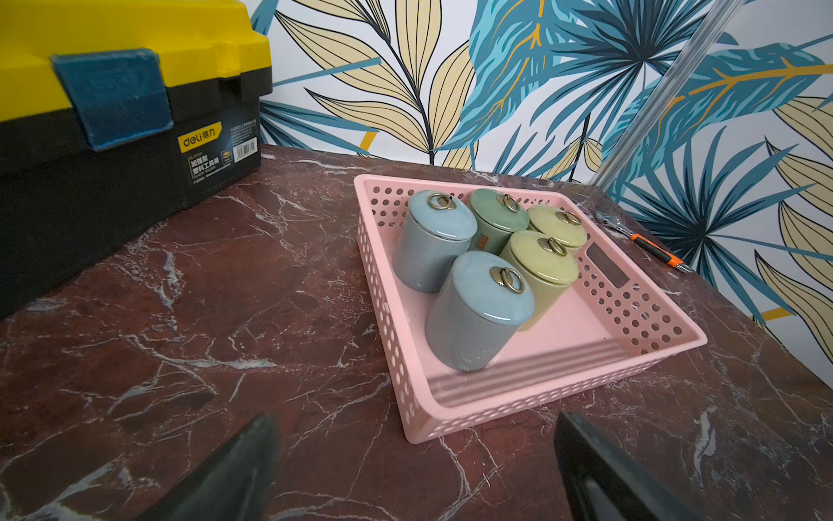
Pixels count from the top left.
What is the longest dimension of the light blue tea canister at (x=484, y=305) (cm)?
around 11.1 centimetres

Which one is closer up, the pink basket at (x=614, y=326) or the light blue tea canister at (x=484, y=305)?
the light blue tea canister

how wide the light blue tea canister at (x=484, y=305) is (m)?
around 0.073 metres

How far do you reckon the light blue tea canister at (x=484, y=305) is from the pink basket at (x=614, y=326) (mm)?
around 259 millimetres

